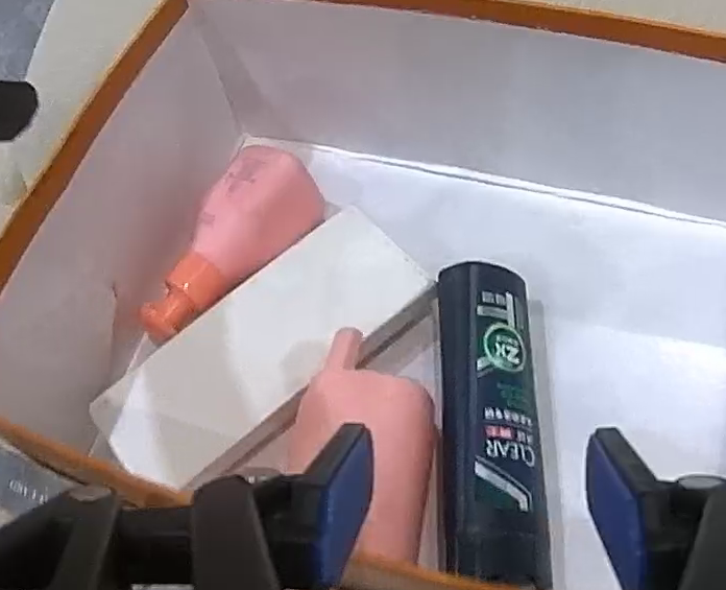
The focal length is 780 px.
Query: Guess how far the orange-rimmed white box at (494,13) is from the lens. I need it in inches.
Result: ~11.3 inches
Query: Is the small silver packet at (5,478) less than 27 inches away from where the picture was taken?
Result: yes
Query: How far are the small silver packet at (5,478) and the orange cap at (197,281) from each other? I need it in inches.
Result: ~4.7 inches
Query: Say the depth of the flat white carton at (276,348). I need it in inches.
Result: ~12.4 inches
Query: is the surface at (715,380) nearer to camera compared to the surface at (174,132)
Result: yes
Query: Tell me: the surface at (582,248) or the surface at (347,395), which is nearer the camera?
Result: the surface at (347,395)
